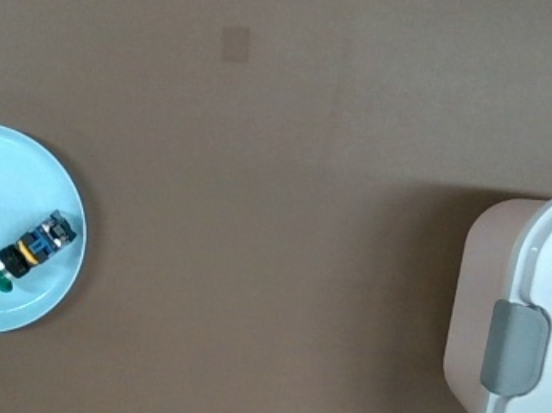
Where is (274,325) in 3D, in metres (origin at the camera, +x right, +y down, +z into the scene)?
(-0.002, 0.110, 0.572)

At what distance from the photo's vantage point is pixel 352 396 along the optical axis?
23.26 inches

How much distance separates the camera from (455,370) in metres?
0.552

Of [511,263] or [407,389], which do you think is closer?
[511,263]

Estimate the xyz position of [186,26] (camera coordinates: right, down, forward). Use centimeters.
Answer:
(-7.7, -15.3, 53.1)

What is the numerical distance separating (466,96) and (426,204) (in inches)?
3.91

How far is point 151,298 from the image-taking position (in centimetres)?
55.3

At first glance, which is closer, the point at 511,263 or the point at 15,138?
the point at 511,263

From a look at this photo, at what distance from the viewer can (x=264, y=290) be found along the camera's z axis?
1.860ft

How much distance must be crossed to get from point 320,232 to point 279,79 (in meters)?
0.141

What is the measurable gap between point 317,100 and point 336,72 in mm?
28

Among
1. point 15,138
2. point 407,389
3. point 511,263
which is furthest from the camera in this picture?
point 407,389

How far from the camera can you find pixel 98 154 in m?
0.532

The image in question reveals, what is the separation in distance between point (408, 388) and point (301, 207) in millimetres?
203

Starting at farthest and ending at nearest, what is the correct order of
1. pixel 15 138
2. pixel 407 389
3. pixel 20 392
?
pixel 407 389 > pixel 20 392 > pixel 15 138

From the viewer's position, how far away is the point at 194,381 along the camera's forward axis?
0.567 m

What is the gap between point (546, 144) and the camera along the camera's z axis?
1.929ft

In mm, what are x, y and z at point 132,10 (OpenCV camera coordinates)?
(-123, -166, 523)

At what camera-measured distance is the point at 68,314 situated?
1.784 feet

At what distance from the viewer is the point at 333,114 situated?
558 millimetres

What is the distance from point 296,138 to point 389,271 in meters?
0.149

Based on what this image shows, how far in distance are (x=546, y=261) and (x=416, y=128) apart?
0.183m

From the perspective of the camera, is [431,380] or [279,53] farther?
[431,380]
